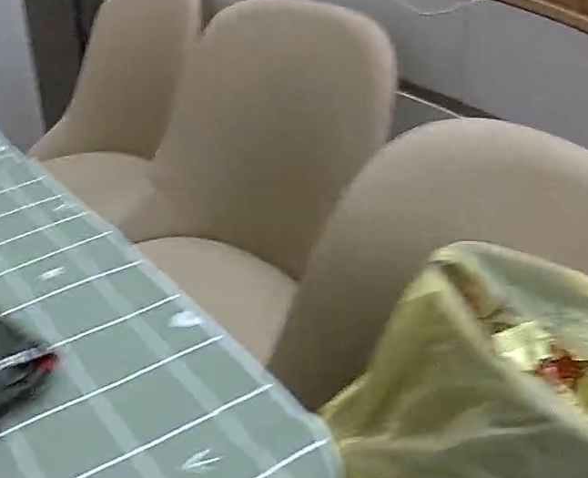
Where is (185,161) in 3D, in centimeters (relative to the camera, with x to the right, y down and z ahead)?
(-18.9, -14.2, 100.2)

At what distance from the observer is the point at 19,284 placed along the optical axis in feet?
1.154

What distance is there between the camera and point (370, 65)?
783mm

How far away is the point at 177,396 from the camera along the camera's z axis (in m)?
0.284

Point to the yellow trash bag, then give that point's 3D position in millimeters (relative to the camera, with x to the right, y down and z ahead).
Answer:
(529, 438), at (105, 75, 217)

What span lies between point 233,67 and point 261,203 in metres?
0.238

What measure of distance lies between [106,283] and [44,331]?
0.060 meters

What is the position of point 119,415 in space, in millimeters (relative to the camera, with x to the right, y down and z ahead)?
(-88, 90, 267)

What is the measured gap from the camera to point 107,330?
323 millimetres

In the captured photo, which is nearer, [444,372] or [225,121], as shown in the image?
[444,372]

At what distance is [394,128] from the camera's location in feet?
3.122

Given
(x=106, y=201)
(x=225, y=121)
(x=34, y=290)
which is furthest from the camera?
(x=106, y=201)

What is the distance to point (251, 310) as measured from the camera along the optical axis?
2.932 ft

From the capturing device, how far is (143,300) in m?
0.350

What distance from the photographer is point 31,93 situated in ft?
6.547

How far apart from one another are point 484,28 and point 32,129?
183.3 centimetres

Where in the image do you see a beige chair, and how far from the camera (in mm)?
(538, 210), 389 mm

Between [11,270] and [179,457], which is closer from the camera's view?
[179,457]

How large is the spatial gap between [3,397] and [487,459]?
237 millimetres
